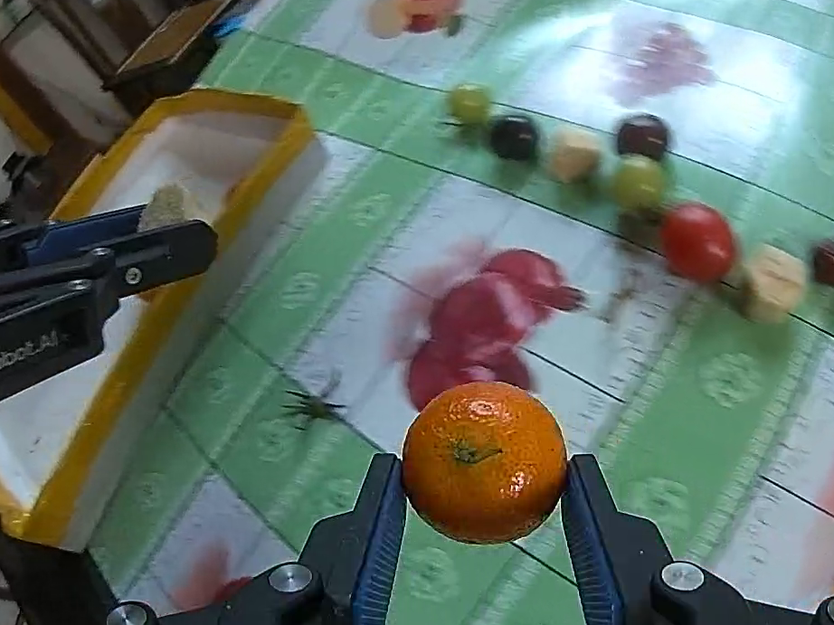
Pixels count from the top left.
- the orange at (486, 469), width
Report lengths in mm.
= 34
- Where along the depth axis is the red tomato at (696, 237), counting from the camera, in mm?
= 209
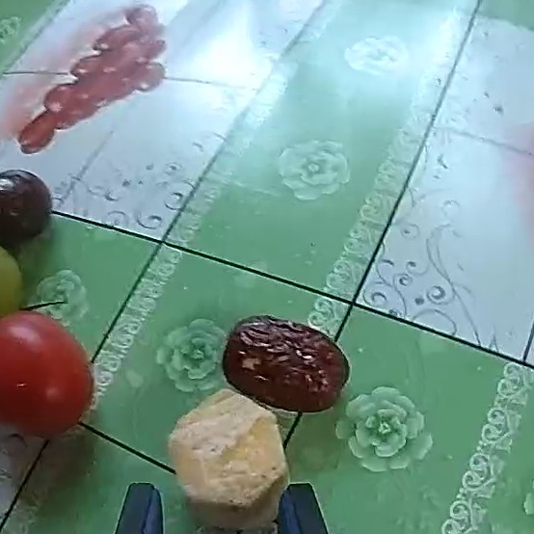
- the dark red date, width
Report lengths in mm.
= 20
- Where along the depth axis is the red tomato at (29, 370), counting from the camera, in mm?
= 145
